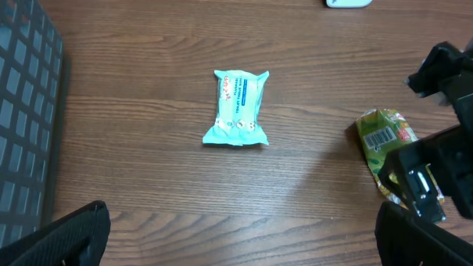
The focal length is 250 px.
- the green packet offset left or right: Right: 7.4 in.
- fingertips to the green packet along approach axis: 8.4 in.
